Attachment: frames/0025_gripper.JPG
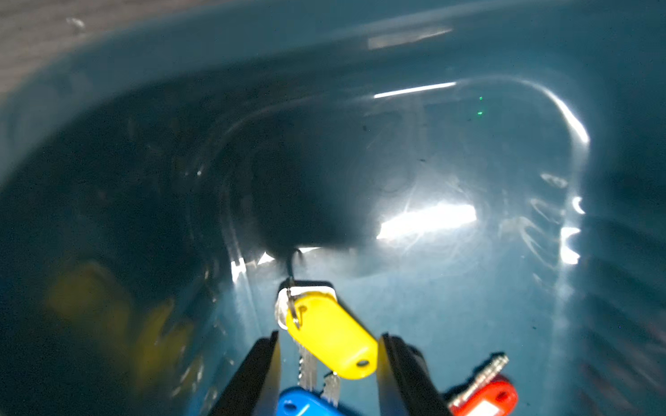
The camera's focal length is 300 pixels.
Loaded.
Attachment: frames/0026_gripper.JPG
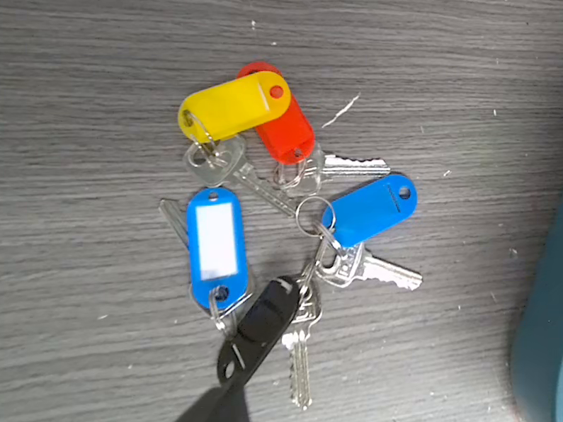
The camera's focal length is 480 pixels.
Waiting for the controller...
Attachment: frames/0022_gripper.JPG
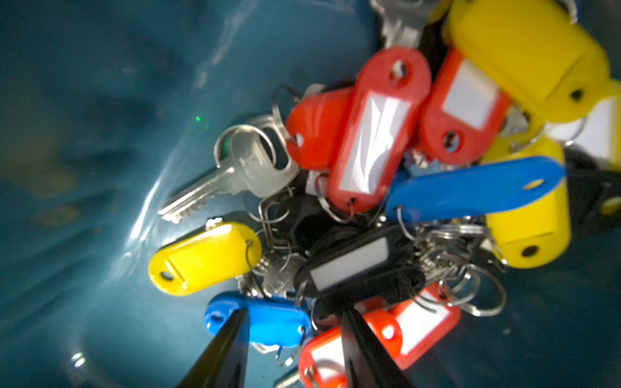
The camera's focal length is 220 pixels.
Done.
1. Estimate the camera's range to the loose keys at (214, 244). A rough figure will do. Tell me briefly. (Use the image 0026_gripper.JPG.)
Its depth is about 23 cm.
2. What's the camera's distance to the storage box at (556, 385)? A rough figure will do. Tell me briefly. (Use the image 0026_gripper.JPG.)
Depth: 17 cm.
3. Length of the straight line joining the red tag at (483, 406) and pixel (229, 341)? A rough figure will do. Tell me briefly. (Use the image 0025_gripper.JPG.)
About 11 cm apart.
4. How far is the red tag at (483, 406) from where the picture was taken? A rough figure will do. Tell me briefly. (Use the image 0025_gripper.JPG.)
Its depth is about 14 cm.
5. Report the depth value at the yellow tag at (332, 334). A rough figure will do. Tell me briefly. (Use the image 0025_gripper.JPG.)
About 12 cm.
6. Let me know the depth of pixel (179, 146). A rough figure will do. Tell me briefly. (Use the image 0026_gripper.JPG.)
About 23 cm from the camera.
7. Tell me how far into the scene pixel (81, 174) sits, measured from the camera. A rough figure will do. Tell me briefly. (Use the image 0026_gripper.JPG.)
23 cm.
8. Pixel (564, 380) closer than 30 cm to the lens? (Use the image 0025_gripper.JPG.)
yes
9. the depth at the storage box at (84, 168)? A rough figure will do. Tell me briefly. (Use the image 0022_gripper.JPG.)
6 cm from the camera.
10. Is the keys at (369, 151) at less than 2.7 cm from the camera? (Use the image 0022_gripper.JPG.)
no
